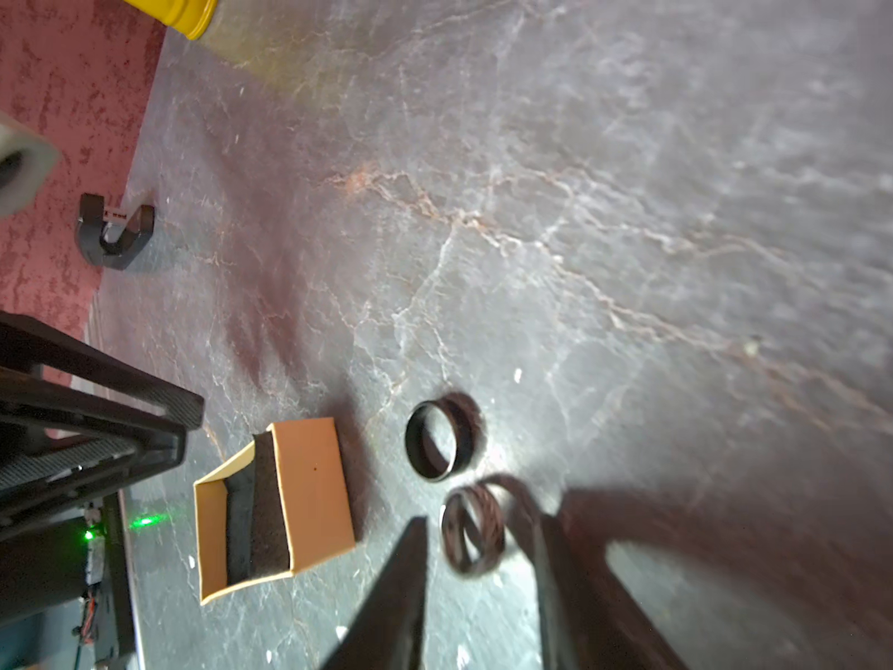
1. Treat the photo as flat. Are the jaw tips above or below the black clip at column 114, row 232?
below
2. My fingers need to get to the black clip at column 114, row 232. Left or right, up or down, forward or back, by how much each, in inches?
13.1 inches to the left; 0.3 inches up; 10.9 inches forward
